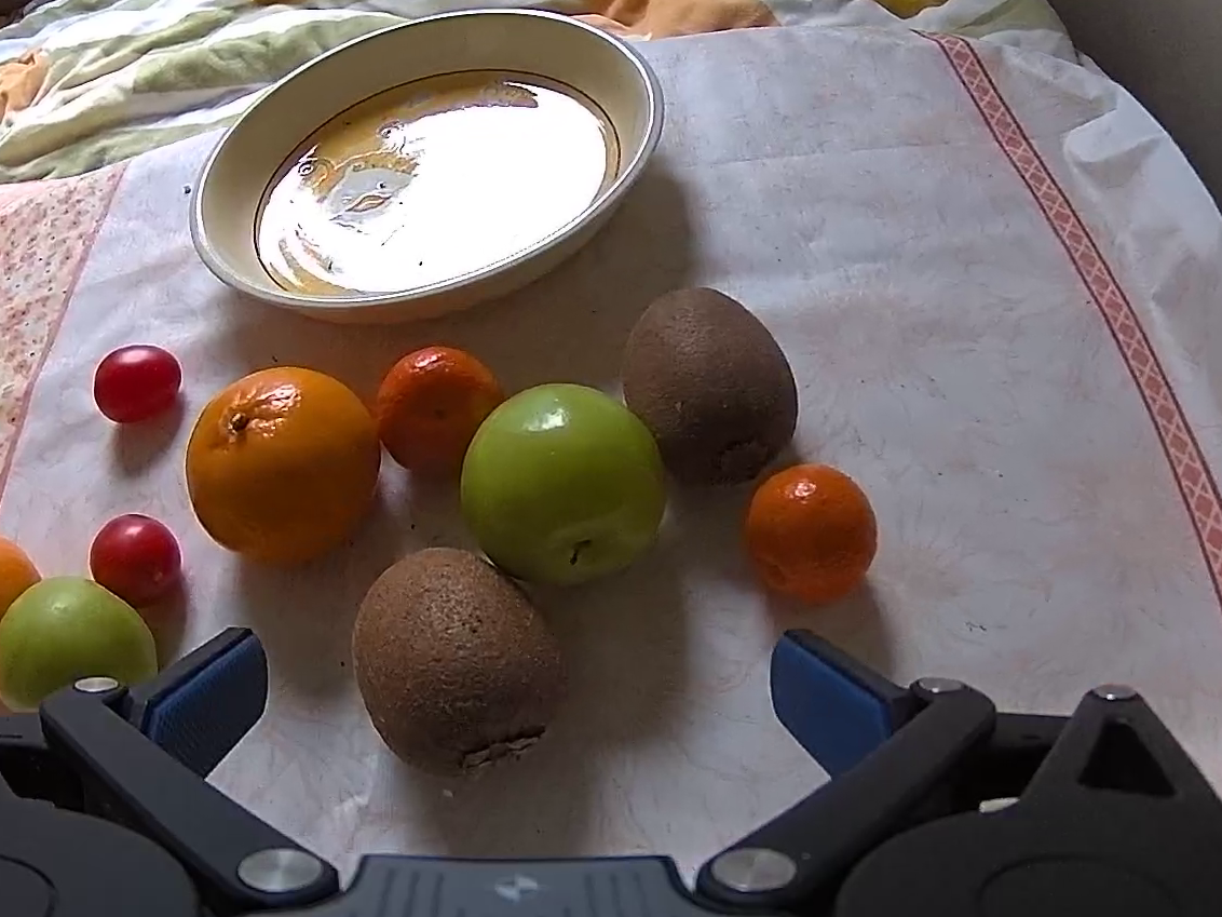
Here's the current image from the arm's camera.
For my lab report, what is the width of the brown kiwi at pixel <457, 666> in cm? Return JSON.
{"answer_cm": 4.9}

How far does the brown kiwi at pixel <457, 666> sit from the red tomato at pixel <138, 378> in cm? Return JSON.
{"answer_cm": 18.6}

